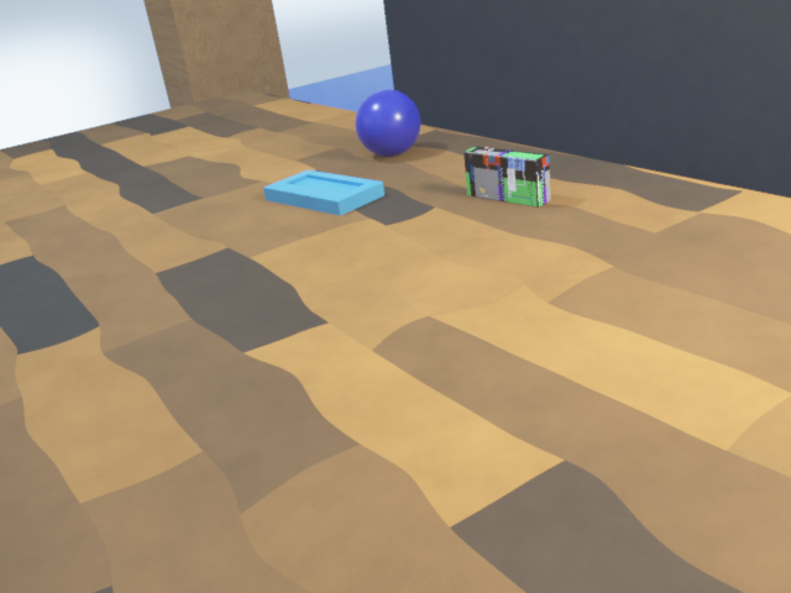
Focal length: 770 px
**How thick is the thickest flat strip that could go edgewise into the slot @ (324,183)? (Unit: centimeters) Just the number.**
2.8

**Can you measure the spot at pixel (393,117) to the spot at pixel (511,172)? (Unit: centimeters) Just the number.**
18.5

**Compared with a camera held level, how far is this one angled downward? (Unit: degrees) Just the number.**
26

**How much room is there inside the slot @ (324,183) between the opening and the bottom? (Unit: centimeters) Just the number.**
0.4

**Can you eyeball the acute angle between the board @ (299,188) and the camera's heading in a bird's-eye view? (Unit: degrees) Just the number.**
44

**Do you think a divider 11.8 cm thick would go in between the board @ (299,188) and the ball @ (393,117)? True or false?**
false

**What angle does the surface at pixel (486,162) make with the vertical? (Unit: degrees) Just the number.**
0

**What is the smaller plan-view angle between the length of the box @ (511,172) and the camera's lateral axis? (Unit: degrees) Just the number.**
43

